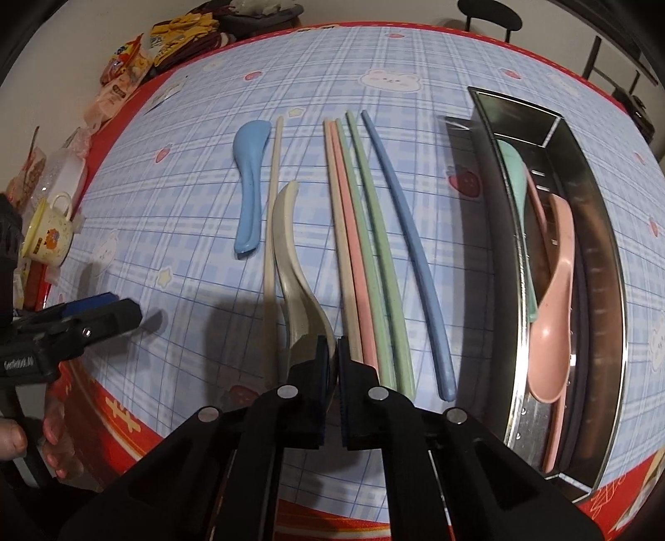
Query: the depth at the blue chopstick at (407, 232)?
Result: The blue chopstick at (407, 232) sits about 14.7cm away.
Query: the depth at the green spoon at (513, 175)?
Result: The green spoon at (513, 175) sits about 13.4cm away.
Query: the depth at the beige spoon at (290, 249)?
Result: The beige spoon at (290, 249) sits about 15.7cm away.
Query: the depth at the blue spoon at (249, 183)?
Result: The blue spoon at (249, 183) sits about 17.9cm away.
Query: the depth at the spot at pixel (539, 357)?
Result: The spot at pixel (539, 357) sits about 9.9cm away.
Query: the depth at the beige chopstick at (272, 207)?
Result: The beige chopstick at (272, 207) sits about 17.4cm away.
